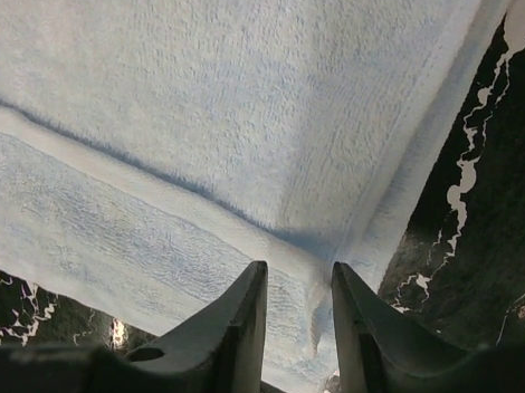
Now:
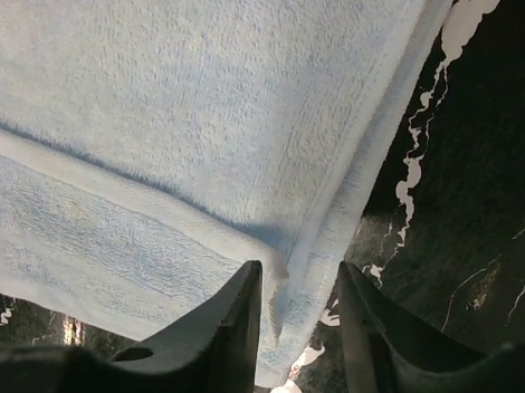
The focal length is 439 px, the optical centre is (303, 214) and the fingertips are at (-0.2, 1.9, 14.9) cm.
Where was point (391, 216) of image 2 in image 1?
[441, 223]
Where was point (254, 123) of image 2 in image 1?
[295, 121]
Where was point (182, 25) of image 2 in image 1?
[222, 18]
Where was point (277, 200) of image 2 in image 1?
[318, 204]
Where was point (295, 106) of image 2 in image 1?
[340, 104]
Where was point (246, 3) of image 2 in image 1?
out of view
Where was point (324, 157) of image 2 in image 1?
[370, 159]
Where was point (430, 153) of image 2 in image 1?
[487, 155]
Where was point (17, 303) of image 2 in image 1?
[59, 299]
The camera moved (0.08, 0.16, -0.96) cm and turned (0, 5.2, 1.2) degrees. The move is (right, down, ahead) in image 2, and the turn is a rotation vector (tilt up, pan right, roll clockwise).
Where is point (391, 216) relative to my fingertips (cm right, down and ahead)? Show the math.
In image 1: (441, 223)
Lens distortion: small
With the camera's turn undone = (441, 223) rotated by (0, -5.2, -1.2) degrees = (398, 220)
Disparity in x = 398 - 391 = 7 px, too small to triangulate
Depth ≈ 16.8 cm
Right of the camera = (x - centre x) × depth / focal length = (391 - 303) × 16.8 / 439 = 3.4 cm
Down from the camera = (y - centre y) × depth / focal length = (216 - 214) × 16.8 / 439 = 0.1 cm
Offset = (right, down, depth) - fingertips = (3.4, 0.1, 16.8) - (-0.2, 1.9, 14.9) = (3.6, -1.8, 1.9) cm
Would the fingertips close on that exact spot? no
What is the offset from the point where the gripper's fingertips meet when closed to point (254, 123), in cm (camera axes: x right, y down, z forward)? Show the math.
In image 1: (295, 121)
Lens distortion: small
With the camera's turn undone = (295, 121) rotated by (0, -5.2, -1.2) degrees = (253, 121)
Disparity in y = 121 - 123 = -2 px, too small to triangulate
Depth ≈ 15.9 cm
Right of the camera = (x - centre x) × depth / focal length = (254 - 303) × 15.9 / 439 = -1.8 cm
Down from the camera = (y - centre y) × depth / focal length = (123 - 214) × 15.9 / 439 = -3.3 cm
Offset = (right, down, depth) - fingertips = (-1.8, -3.3, 15.9) - (-0.2, 1.9, 14.9) = (-1.6, -5.2, 1.0) cm
Would the fingertips close on that exact spot? no
